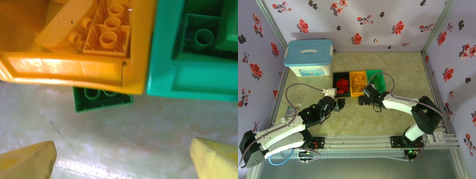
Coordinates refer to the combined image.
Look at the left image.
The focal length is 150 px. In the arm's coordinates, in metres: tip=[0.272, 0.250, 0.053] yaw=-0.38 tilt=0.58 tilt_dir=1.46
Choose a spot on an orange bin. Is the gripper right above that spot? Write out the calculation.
Orange bin: pixel (67, 67)
Where the gripper would land: (130, 134)
Gap right in the image ≈ -0.036 m
Gap up in the image ≈ 0.053 m
Image right, in the arm's axes = (cos(yaw), sin(yaw)) = (cos(-0.38), sin(-0.38)) = (0.929, -0.371)
Image up, in the arm's axes = (-sin(yaw), cos(yaw)) = (0.371, 0.929)
Move = gap right × image right + gap up × image up = -0.036 × (0.929, -0.371) + 0.053 × (0.371, 0.929) = (-0.014, 0.063) m
New position = tip + move = (0.272, 0.250) + (-0.014, 0.063) = (0.258, 0.313) m
Length of the move = √((-0.014)² + 0.063²) = 0.065 m
Lined up (within 0.02 m)? 0.065 ≥ 0.02, so no
